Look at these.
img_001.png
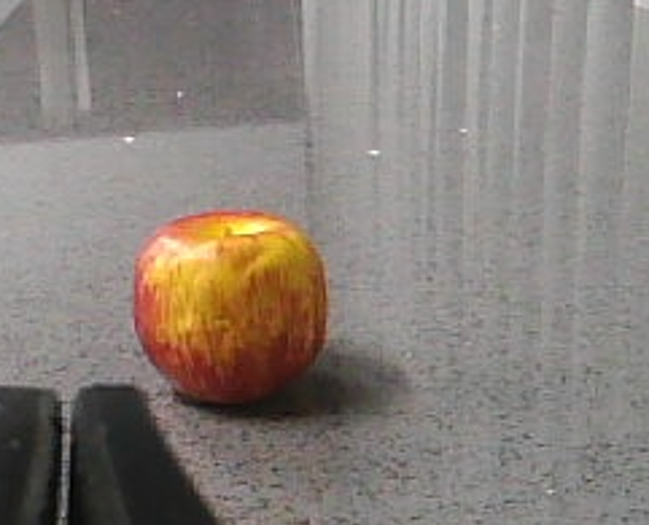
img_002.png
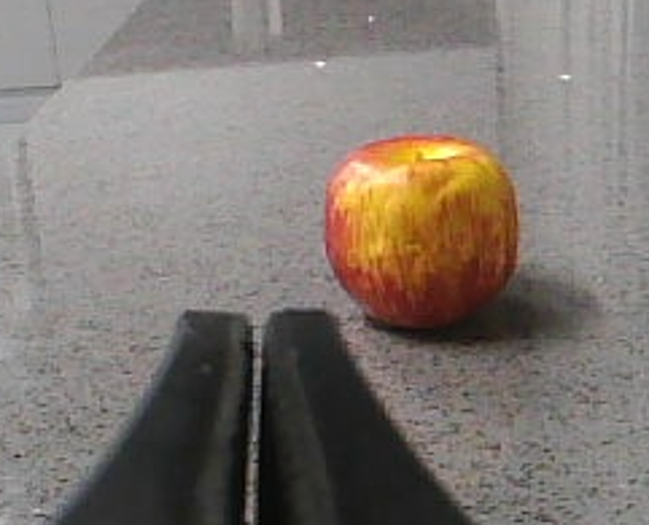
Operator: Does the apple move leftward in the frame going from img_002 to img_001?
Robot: Yes.
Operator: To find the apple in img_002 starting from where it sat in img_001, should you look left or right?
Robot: Right.
